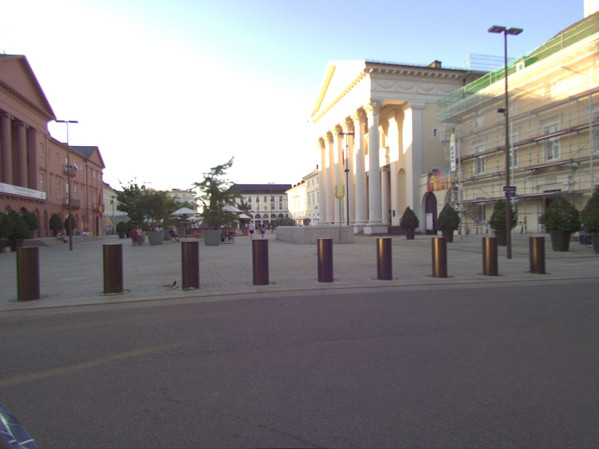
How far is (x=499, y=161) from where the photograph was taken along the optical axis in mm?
31338

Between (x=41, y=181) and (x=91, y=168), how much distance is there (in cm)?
2350

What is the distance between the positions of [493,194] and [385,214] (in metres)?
19.8

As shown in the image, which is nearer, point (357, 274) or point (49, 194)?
point (357, 274)

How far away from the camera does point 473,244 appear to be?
26668 millimetres

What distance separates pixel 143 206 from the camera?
30025mm

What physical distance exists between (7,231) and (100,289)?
75.2 ft

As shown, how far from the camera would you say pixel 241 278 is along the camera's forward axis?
31.0 ft

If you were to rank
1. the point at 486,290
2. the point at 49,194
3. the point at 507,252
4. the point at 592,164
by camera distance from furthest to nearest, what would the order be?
the point at 49,194 → the point at 592,164 → the point at 507,252 → the point at 486,290

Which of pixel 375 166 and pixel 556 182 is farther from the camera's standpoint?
pixel 375 166

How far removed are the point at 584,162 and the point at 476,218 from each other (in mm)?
8949

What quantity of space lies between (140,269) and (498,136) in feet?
95.5

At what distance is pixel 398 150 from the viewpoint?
153ft

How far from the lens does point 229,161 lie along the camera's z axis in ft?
86.1

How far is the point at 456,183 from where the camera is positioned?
3548 centimetres

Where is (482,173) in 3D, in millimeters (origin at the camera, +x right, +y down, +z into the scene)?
(16382, -4486, 33763)

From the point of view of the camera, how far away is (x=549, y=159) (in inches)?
1077

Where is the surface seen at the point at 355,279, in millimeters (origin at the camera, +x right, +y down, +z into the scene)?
(1379, 1327, 9283)

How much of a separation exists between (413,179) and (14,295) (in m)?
41.4

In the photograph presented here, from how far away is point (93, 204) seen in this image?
73.9 metres

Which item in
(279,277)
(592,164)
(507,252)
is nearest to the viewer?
(279,277)

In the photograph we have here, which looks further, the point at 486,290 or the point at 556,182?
the point at 556,182

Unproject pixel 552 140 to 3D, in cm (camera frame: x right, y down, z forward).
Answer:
(1808, -583, 2705)
